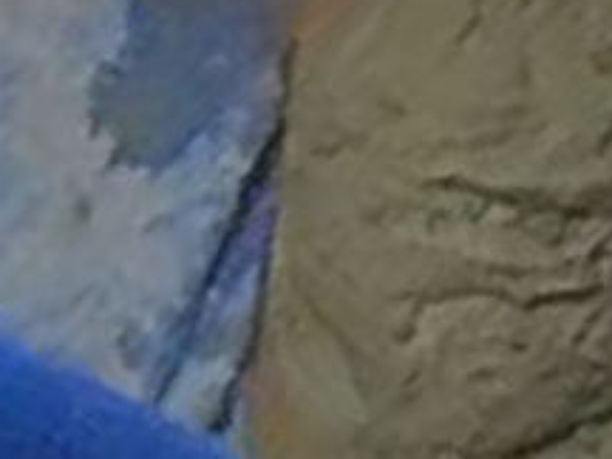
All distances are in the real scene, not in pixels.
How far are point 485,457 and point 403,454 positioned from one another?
0.183 ft

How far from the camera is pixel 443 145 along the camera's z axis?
1.473 metres

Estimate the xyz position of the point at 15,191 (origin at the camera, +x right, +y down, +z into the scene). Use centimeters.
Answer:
(-21.2, -2.8, 156.4)

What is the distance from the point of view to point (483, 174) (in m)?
1.472

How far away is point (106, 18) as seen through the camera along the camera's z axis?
5.201 feet

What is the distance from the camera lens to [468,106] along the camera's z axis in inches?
58.36

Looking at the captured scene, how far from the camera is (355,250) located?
1.475 m

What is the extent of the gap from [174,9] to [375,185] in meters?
0.222

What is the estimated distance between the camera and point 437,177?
4.822 ft

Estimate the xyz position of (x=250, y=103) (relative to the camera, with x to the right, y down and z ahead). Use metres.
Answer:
(-0.040, -0.092, 1.548)

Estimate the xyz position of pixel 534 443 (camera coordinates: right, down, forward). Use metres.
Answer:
(0.155, 0.145, 1.453)

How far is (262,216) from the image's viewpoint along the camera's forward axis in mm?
1511

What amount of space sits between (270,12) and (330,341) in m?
0.255

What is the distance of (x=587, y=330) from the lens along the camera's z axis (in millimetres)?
1457

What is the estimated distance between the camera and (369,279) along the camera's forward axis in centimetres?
147.1
